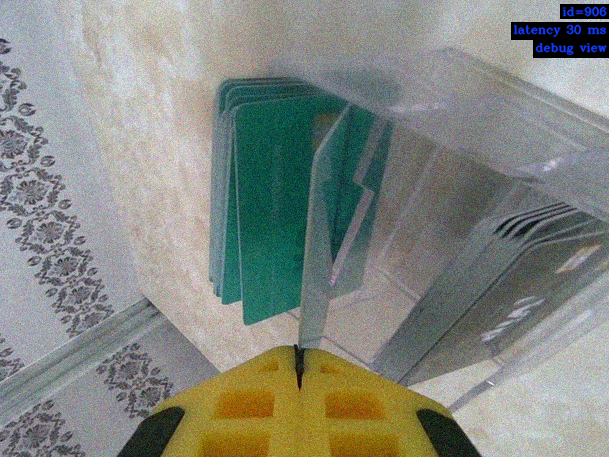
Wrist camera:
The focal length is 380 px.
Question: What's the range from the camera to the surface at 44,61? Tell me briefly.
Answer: The surface at 44,61 sits about 0.366 meters away.

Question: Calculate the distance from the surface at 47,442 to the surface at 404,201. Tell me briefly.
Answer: Estimated: 0.577 meters.

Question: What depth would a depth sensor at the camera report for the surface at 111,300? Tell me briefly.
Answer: 0.582 meters or so.

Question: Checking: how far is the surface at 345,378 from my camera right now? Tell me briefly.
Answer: It's about 0.075 meters away.

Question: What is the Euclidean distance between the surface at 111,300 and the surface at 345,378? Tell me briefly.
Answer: Straight line: 0.595 meters.

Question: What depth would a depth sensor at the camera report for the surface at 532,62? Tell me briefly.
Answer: About 0.113 meters.

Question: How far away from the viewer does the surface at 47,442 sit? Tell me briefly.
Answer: Close to 0.488 meters.

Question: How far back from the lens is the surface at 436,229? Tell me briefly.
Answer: Its depth is about 0.159 meters.

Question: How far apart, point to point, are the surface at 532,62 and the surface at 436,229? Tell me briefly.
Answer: Close to 0.070 meters.

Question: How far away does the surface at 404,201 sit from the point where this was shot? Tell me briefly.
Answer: Depth: 0.163 meters.

